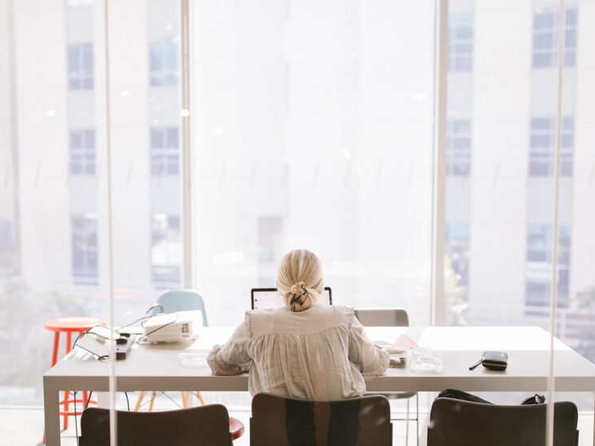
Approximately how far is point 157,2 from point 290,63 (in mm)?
900

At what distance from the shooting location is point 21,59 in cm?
350

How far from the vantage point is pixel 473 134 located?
135 inches

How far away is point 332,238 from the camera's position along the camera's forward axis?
138 inches

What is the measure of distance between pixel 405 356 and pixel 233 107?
2.01 metres

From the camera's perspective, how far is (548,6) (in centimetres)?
330

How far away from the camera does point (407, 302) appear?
137 inches

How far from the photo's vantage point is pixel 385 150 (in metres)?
3.47

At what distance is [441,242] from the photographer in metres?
3.44

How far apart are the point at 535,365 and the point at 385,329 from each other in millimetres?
771

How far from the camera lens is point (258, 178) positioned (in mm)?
3506

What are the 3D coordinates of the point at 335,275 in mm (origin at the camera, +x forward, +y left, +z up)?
(3508, -242, -337)

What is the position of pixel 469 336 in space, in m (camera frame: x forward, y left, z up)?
(2.54, -0.80, -0.53)

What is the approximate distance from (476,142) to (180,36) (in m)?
1.94

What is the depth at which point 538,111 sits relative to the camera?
3.34 metres

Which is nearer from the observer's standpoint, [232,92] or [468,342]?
[468,342]

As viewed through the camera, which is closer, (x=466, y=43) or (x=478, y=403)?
(x=478, y=403)

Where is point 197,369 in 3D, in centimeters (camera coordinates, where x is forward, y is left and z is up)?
(205, 37, -55)

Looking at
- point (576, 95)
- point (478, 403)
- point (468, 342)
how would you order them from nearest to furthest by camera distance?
1. point (478, 403)
2. point (468, 342)
3. point (576, 95)

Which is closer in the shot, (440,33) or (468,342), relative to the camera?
(468,342)

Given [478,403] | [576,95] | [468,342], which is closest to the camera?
[478,403]

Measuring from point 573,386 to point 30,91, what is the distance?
339 cm

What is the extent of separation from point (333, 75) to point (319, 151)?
0.48m
